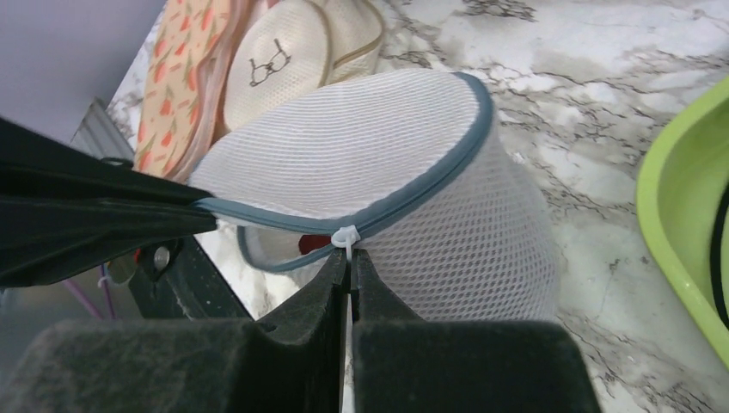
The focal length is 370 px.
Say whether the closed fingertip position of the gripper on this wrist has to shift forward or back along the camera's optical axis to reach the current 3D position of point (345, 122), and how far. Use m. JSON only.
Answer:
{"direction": "forward", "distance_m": 0.037}

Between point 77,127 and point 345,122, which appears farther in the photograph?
point 77,127

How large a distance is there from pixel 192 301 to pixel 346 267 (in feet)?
1.25

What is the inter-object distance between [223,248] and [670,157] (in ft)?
1.33

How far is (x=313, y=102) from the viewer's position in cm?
20.5

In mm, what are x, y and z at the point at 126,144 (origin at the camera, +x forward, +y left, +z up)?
(574, 374, 101)

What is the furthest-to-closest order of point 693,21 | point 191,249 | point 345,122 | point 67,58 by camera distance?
point 67,58
point 191,249
point 693,21
point 345,122

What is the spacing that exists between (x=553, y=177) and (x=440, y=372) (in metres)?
0.28

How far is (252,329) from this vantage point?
34 millimetres

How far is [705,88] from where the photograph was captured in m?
0.24

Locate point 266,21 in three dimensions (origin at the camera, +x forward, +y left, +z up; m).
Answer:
(0.412, 0.112, 0.208)

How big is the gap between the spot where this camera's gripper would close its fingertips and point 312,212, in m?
0.02

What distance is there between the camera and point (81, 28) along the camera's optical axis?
576 millimetres

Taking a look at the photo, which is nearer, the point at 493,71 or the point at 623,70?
the point at 623,70

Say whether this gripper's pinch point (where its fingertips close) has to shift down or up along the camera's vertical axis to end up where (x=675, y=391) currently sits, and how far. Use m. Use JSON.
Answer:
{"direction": "down", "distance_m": 0.090}

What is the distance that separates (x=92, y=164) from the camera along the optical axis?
0.13m

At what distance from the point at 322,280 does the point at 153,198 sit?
8.1cm

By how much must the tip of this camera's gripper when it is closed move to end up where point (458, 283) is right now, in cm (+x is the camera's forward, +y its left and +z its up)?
(1.0, -4.6, -1.3)

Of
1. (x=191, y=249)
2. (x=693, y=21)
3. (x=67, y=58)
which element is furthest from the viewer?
(x=67, y=58)

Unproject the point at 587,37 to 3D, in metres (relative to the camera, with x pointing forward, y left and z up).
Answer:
(0.278, -0.166, 0.130)

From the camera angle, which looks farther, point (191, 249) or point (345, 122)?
point (191, 249)

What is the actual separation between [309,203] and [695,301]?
0.573ft

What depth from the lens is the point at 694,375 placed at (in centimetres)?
21.7

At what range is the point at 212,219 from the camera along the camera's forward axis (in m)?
0.16

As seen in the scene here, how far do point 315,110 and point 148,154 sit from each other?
0.39 metres

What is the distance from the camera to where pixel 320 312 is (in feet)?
0.27

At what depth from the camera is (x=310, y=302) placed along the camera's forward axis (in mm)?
90
